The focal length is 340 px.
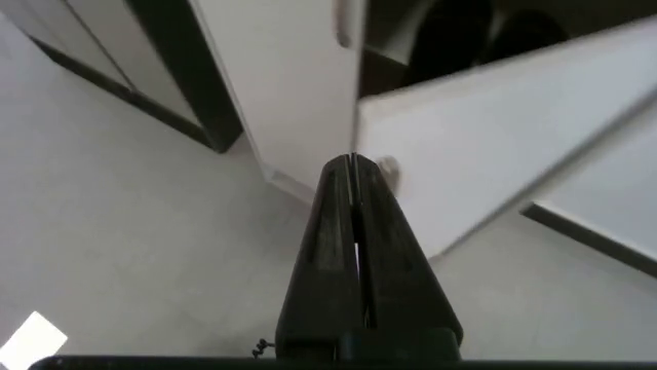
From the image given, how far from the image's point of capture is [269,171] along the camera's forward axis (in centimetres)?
99.9

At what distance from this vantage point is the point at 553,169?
0.42 meters

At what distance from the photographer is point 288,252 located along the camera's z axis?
94.2 cm

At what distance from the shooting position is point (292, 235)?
3.145ft

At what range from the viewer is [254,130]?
793 millimetres

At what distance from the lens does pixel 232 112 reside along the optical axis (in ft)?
3.27

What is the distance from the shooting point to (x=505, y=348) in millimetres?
787
